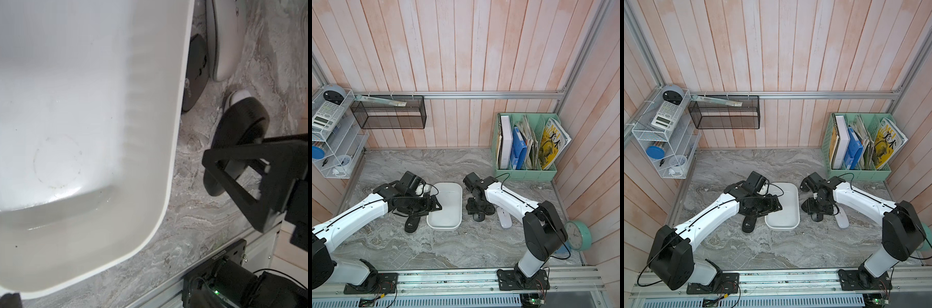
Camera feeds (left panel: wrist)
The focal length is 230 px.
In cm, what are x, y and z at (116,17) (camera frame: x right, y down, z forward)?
(-3.4, -11.1, 20.6)

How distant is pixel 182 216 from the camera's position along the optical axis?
1.176 feet

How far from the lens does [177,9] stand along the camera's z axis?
7.25 inches

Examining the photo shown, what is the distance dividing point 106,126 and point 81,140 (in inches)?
1.15

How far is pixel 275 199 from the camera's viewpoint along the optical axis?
188 mm

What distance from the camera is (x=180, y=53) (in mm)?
187

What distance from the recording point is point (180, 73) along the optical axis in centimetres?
18.9

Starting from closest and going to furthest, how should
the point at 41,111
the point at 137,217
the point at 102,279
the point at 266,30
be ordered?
the point at 41,111 → the point at 137,217 → the point at 102,279 → the point at 266,30

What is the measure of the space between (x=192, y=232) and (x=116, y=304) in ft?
0.528

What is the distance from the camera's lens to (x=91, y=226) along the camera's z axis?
0.209 m

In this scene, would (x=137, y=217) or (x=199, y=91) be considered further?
(x=199, y=91)

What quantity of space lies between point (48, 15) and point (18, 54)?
0.036 m

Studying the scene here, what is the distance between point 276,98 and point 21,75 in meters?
0.451

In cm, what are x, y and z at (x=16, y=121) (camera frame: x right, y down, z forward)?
(-10.6, -2.4, 16.1)

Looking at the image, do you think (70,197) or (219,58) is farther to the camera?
(219,58)

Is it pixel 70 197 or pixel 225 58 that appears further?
pixel 225 58

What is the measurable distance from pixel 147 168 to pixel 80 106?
0.271ft

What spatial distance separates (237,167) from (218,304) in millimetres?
170

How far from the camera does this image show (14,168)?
167mm

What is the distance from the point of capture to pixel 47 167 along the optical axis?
186mm

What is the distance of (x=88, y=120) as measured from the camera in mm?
207

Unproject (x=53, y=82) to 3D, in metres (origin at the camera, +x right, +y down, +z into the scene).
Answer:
(-0.082, -0.054, 0.177)

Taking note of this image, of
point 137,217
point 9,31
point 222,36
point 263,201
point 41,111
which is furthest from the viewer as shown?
point 222,36
